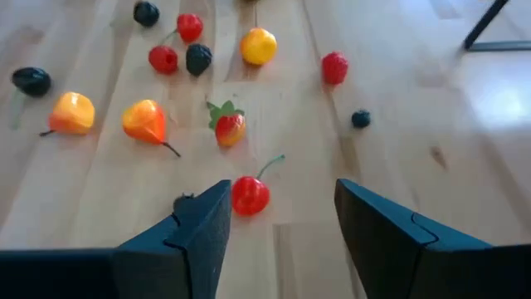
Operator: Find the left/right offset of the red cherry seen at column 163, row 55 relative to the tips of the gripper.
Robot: Left: 9.9cm.
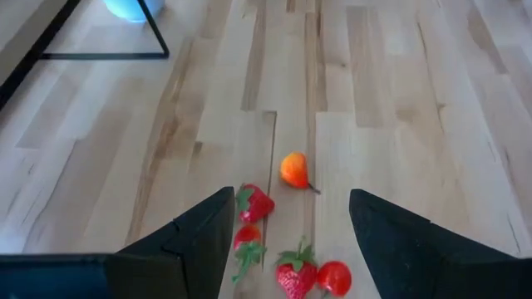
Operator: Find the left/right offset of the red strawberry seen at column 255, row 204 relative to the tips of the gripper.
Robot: Left: 2.1cm.
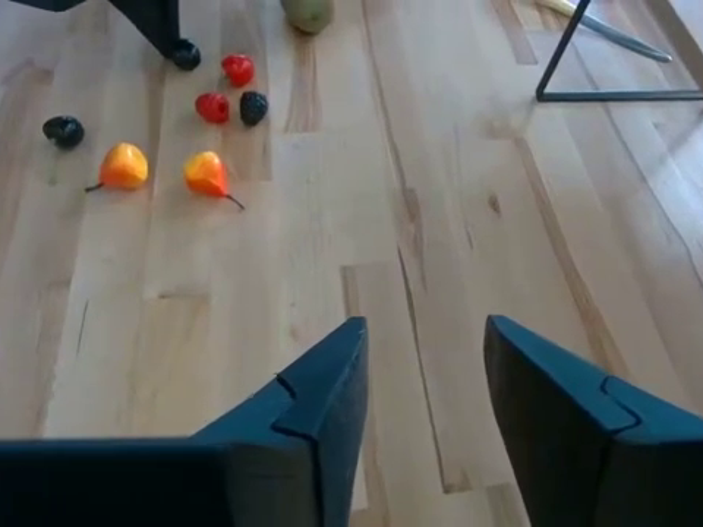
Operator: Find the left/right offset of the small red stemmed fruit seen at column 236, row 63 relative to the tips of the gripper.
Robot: Left: 14.1cm.
